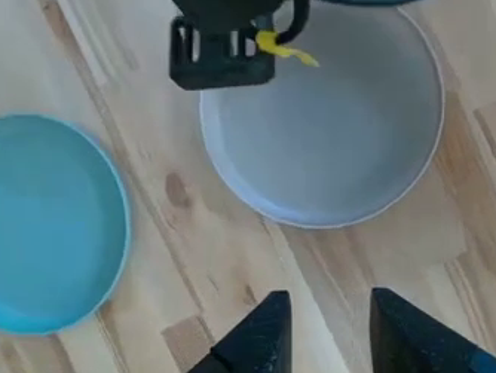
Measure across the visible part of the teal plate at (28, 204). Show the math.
Actual size ≈ 18.7 cm
Edge pixels: (27, 115), (27, 333)
Size in pixels = 333 - 115 = 218 px
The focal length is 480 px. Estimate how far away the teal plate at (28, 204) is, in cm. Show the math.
Depth = focal length × actual size / size in pixels = 480 × 18.7 / 218 = 41.2 cm
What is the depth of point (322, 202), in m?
0.391
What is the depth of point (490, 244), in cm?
37.9
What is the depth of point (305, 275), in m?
0.397
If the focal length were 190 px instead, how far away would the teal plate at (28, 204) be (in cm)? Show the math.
Depth = focal length × actual size / size in pixels = 190 × 18.7 / 218 = 16.3 cm
